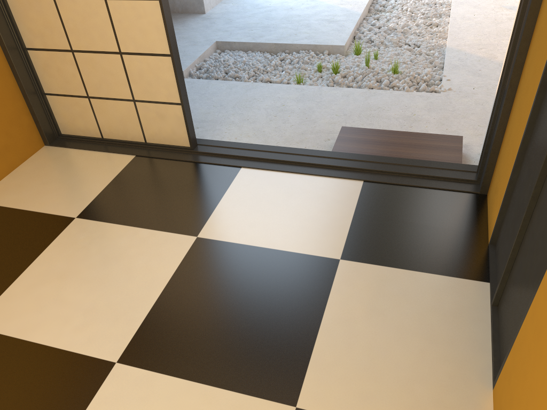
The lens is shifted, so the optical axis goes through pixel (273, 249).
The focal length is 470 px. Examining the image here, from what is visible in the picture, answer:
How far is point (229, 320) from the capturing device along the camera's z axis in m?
1.78

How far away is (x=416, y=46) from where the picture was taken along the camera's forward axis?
415 centimetres

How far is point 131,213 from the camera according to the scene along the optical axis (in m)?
2.33

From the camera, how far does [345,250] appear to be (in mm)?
2021

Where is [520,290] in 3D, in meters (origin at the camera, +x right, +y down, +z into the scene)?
(0.75, 0.12, 1.44)

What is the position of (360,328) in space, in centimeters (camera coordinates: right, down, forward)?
(32, 29, 171)

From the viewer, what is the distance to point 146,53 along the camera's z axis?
241 centimetres

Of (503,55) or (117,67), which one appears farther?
(503,55)

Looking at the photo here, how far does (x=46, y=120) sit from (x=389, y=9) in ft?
12.3

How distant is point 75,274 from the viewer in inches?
80.0

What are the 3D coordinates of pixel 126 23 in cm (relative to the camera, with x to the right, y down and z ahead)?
(-73, -112, 233)

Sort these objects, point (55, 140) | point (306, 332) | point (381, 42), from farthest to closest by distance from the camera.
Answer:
point (381, 42)
point (55, 140)
point (306, 332)

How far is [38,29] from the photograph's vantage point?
8.23 ft

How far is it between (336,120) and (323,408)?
85.7 inches

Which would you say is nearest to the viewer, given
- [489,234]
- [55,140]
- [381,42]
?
[489,234]

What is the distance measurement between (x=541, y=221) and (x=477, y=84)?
250cm

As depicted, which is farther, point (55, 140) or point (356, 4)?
point (356, 4)

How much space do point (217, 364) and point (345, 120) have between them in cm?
209

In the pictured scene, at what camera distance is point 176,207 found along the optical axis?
2340mm

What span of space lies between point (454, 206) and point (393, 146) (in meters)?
0.65

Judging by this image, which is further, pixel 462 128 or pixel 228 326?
pixel 462 128

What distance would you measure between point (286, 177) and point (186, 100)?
69 centimetres

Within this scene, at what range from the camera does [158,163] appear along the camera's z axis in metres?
2.67
